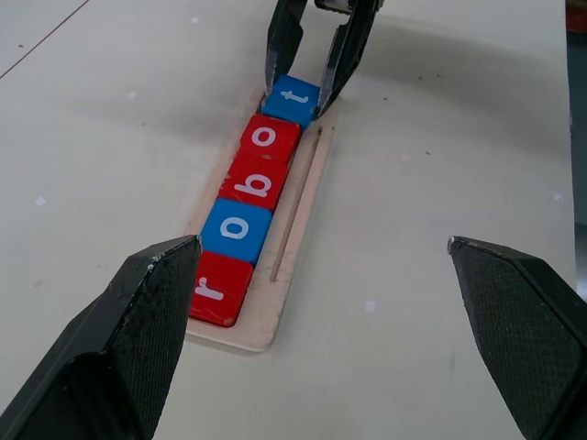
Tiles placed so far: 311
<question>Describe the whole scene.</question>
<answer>A light wooden tray on a pale tabletop holds a row of red and blue tiles with white letters that spell "robot". A dark gripper at the top of the view is touching the blue tile with the letter t. Two black gripper fingers extend into view from the lower left and right.</answer>
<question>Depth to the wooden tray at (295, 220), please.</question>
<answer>19.0 cm</answer>
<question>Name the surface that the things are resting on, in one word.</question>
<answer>Table</answer>
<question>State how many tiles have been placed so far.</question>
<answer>311 tiles</answer>
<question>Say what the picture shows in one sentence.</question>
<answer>A dark gripper holds the last of five red and blue letter tiles spelling "robot" in a wooden holder on a pale table.</answer>
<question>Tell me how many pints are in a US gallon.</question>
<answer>There are 8 pints in a US gallon.</answer>
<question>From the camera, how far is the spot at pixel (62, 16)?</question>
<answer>28.8 cm</answer>
